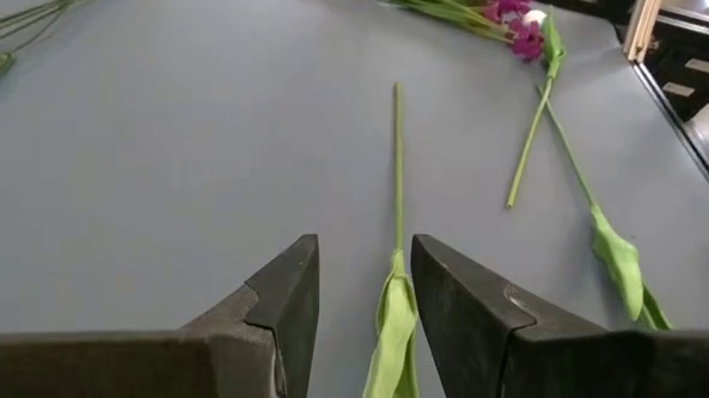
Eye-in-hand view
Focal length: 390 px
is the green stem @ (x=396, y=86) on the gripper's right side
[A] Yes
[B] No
[A]
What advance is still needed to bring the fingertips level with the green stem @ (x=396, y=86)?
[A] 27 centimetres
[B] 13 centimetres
[A]
